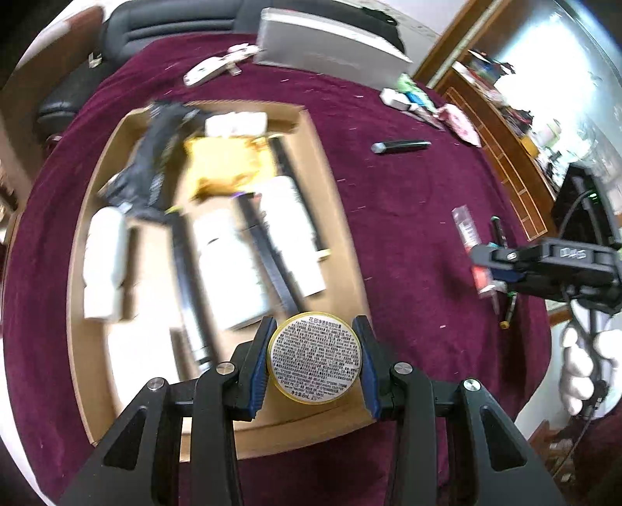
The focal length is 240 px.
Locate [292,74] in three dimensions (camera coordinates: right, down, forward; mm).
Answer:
(-33, -328, 322)

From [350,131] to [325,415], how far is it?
0.338 meters

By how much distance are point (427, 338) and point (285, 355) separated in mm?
184

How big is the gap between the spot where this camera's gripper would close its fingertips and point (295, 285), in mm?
48

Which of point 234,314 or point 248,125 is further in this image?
point 248,125

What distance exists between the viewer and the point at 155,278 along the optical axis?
15.4cm

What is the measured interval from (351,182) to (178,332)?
9.05 inches

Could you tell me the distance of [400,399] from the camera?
0.209 feet

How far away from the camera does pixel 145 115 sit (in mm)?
166

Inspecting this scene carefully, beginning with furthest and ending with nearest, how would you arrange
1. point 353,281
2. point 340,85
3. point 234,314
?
point 340,85 → point 353,281 → point 234,314

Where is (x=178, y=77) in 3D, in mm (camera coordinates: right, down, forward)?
(-207, -286, 240)

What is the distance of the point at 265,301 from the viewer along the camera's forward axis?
15.2 cm

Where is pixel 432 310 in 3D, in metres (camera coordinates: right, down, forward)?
(0.130, 0.053, 0.231)

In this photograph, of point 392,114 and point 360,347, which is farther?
point 392,114

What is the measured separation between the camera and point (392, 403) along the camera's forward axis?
0.063 m

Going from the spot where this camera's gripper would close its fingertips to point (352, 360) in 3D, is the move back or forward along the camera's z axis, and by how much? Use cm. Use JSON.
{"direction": "back", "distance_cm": 3.9}

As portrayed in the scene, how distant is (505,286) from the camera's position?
278 mm

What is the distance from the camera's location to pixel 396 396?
0.065 m

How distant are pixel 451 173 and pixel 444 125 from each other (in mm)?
207

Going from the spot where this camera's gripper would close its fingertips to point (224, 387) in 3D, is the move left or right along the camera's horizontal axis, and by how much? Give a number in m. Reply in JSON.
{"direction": "left", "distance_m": 0.028}

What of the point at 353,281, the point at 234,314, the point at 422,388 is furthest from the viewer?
the point at 353,281

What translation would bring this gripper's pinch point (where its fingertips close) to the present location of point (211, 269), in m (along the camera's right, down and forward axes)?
(-0.064, -0.030, 0.014)

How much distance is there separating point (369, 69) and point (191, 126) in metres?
0.368

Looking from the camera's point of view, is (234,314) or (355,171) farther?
(355,171)

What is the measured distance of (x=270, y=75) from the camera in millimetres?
305

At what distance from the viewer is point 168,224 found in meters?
0.162
